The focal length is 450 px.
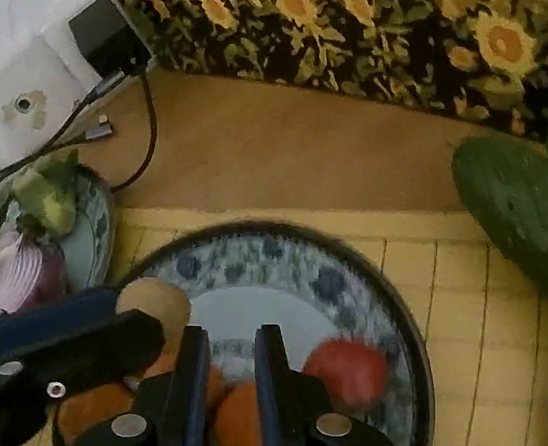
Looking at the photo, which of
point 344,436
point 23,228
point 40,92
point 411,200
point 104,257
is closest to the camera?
point 344,436

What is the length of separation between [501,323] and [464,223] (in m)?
0.049

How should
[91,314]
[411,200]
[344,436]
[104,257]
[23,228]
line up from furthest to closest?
1. [23,228]
2. [104,257]
3. [411,200]
4. [91,314]
5. [344,436]

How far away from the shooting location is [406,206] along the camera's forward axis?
209 mm

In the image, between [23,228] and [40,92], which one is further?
[40,92]

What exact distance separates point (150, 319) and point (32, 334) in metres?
0.042

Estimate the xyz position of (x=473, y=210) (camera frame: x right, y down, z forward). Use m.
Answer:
(0.072, -0.004, 0.151)

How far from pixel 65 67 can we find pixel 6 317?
0.883ft

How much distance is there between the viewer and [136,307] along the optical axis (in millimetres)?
136

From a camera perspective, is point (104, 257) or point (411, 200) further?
point (104, 257)

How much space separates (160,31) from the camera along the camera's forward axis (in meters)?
0.308

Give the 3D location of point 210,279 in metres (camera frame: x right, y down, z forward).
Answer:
(-0.031, 0.027, 0.213)

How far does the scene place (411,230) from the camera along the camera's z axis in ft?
0.645

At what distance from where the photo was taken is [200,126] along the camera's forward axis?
300mm

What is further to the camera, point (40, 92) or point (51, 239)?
point (40, 92)

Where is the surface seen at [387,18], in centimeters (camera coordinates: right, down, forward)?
(5.6, -9.6, 19.2)

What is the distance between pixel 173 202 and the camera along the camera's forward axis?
0.268m

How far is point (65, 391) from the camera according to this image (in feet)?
0.345

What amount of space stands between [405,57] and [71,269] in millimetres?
227

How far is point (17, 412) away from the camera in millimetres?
87

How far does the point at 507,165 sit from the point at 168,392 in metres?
0.127

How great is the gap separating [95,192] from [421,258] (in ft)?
0.668

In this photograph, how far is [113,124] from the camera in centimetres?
34.0
